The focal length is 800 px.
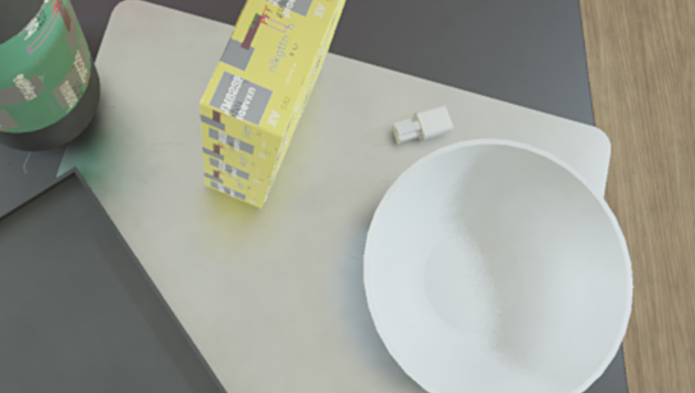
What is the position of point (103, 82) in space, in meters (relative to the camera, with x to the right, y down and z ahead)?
(-0.148, -0.069, 0.478)

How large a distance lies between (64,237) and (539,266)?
28.2cm

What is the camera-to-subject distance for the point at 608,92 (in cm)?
156.8

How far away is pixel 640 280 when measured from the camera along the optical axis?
149.7 centimetres

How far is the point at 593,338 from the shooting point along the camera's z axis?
45.7 centimetres

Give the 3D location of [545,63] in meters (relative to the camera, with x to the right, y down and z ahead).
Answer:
(0.130, -0.087, 0.528)

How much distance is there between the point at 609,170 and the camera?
1534 mm

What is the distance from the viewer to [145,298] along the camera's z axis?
453 mm

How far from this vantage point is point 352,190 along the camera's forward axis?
1.604 ft

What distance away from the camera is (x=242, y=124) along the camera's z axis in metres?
0.332

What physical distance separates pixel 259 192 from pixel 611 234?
20.0 centimetres

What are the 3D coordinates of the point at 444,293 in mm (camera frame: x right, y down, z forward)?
(58, 58, 481)

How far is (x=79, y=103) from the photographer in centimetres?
43.7

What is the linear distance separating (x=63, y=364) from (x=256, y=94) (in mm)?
211

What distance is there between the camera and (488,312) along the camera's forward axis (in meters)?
0.482
